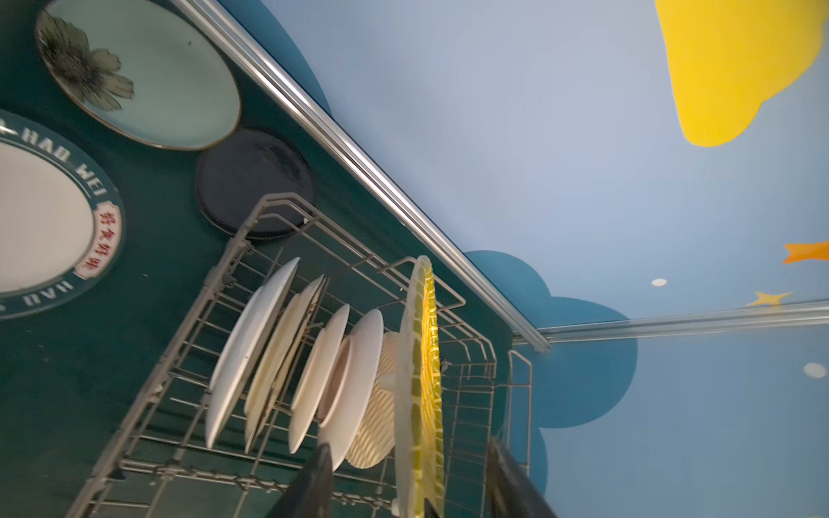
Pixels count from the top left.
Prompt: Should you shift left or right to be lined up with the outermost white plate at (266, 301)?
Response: Left

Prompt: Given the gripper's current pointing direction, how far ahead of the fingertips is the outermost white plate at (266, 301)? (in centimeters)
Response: About 16.3 cm

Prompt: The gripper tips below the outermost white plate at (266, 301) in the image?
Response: Yes

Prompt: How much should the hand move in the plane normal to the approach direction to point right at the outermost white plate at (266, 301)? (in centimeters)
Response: 12.3 cm left; 3.6 cm down

